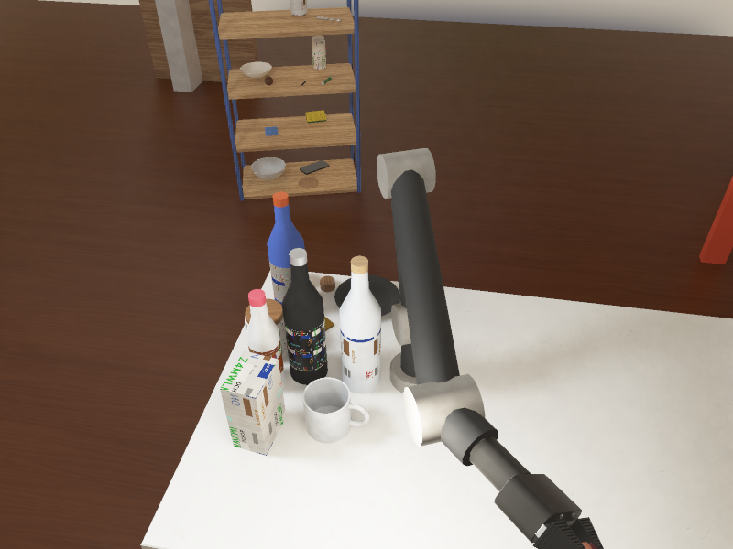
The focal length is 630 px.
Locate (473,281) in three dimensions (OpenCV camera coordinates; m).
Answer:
(0.449, 0.029, 2.647)

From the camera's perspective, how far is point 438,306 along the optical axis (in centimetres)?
87.0

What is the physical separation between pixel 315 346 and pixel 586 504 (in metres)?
0.543

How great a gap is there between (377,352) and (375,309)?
0.103 metres

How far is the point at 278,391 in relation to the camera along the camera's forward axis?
44.05 inches

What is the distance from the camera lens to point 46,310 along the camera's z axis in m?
2.523

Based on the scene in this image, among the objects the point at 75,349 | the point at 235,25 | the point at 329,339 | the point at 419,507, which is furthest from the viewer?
the point at 235,25

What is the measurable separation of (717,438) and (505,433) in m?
0.384

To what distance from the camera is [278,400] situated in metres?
1.124

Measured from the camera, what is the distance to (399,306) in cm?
113.6

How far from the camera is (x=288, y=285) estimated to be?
1.322 m

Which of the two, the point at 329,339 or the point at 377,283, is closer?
the point at 329,339

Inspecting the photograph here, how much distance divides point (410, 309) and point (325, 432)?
1.174 feet

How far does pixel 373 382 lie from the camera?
1.220 meters

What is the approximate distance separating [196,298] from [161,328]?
0.201 metres

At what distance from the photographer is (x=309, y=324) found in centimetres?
114.3

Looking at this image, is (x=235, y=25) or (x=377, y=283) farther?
(x=235, y=25)

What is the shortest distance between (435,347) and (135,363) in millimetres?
1762

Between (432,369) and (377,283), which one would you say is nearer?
(432,369)

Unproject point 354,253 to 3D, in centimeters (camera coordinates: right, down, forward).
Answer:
(-5.5, -9.2, 279.7)

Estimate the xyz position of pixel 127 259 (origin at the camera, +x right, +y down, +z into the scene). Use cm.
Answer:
(-105.4, -6.7, 277.7)

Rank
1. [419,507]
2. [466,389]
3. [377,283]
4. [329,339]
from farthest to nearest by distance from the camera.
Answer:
[377,283], [329,339], [419,507], [466,389]

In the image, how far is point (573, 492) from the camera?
106.1 cm
